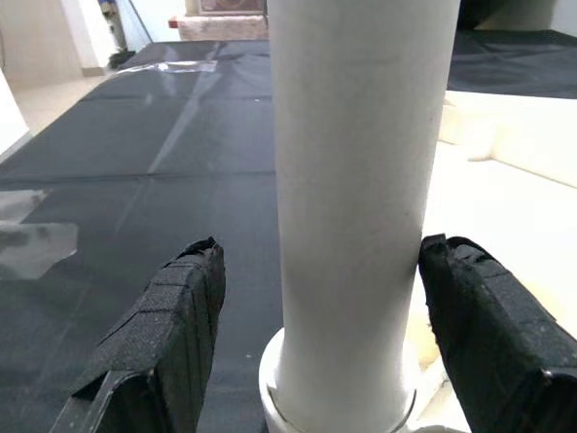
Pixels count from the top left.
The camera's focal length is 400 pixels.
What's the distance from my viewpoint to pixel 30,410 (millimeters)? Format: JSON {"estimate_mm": 153}
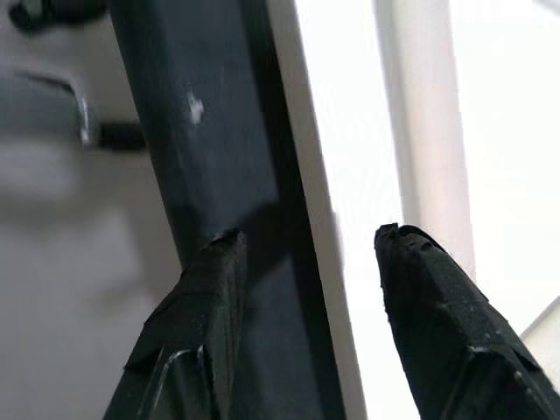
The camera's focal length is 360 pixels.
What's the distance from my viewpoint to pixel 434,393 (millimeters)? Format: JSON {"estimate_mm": 68}
